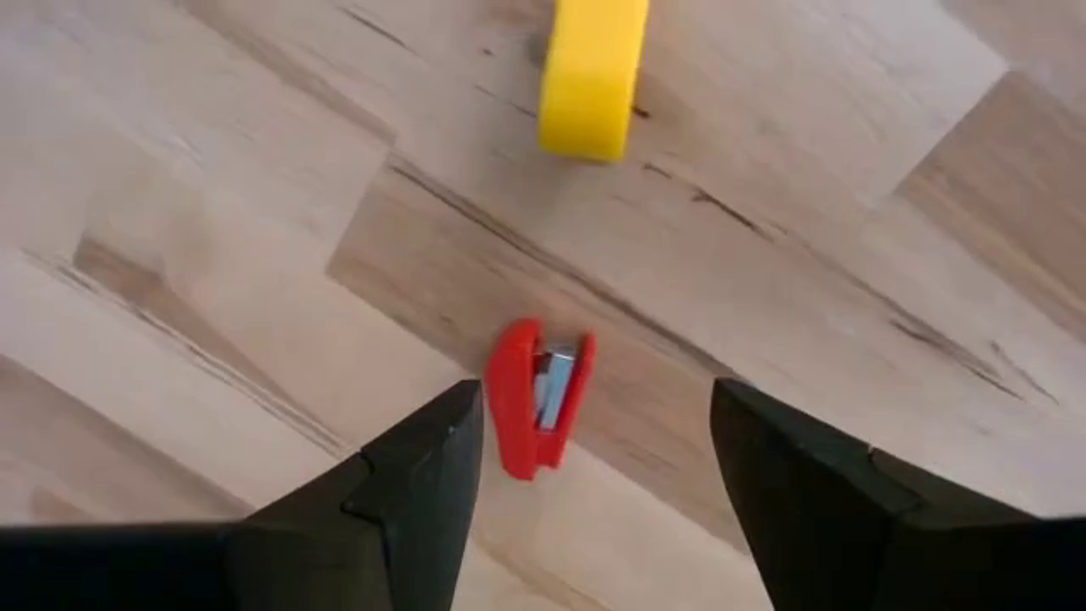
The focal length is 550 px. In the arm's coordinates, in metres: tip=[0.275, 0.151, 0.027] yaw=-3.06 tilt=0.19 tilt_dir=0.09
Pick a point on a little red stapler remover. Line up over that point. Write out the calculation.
Little red stapler remover: at (538, 394)
Where the gripper would land: (619, 327)
Offset right in the picture ≈ -0.018 m
Offset up in the picture ≈ -0.013 m
Picture right, in the arm's axes = (cos(yaw), sin(yaw)) = (cos(-3.06), sin(-3.06)) = (-0.997, -0.082)
Picture up, in the arm's axes = (-sin(yaw), cos(yaw)) = (0.082, -0.997)
Move = offset right · picture right + offset up · picture up = -0.018 · (-0.997, -0.082) + (-0.013) · (0.082, -0.997) = (0.017, 0.014) m
Target = tip + move = (0.275, 0.151) + (0.017, 0.014) = (0.292, 0.165) m
Distance to move = √(0.017² + 0.014²) = 0.022 m
Lined up to begin with (within 0.02 m)? 0.022 ≥ 0.02, so no
